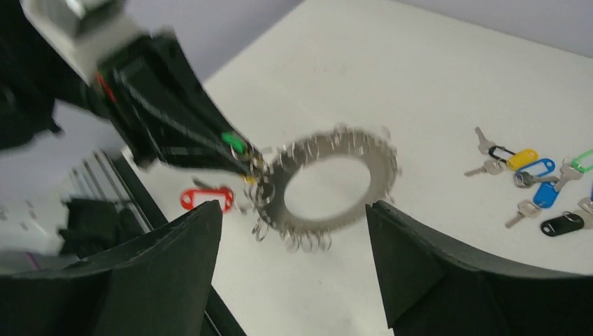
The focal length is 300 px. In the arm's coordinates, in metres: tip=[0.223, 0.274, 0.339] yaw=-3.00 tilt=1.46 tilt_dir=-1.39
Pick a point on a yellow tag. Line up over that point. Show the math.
Yellow tag: pixel (526, 157)
Going straight down, the gripper lands at: (364, 305)
Error right in the picture ~ 0.258 m
Error up in the picture ~ 0.189 m
Picture right, in the arm's axes = (cos(yaw), sin(yaw)) = (cos(-3.00), sin(-3.00)) = (-0.990, -0.141)
Picture up, in the arm's axes = (-sin(yaw), cos(yaw)) = (0.141, -0.990)
Move = error right * picture right + error up * picture up = 0.258 * (-0.990, -0.141) + 0.189 * (0.141, -0.990) = (-0.229, -0.223) m
New position = tip + move = (0.223, 0.274) + (-0.229, -0.223) = (-0.006, 0.051) m
Distance to move = sqrt((-0.229)**2 + (-0.223)**2) = 0.320 m
Lined up before the move (within 0.02 m)? 0.320 >= 0.02, so no
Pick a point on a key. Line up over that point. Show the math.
Key: pixel (528, 211)
Going straight down, the gripper lands at: (364, 305)
Error right in the picture ~ 0.233 m
Error up in the picture ~ 0.108 m
Picture right, in the arm's axes = (cos(yaw), sin(yaw)) = (cos(-3.00), sin(-3.00)) = (-0.990, -0.141)
Picture up, in the arm's axes = (-sin(yaw), cos(yaw)) = (0.141, -0.990)
Move = error right * picture right + error up * picture up = 0.233 * (-0.990, -0.141) + 0.108 * (0.141, -0.990) = (-0.215, -0.140) m
New position = tip + move = (0.223, 0.274) + (-0.215, -0.140) = (0.008, 0.134) m
Distance to move = sqrt((-0.215)**2 + (-0.140)**2) = 0.257 m
Lined up before the move (within 0.02 m)? 0.257 >= 0.02, so no
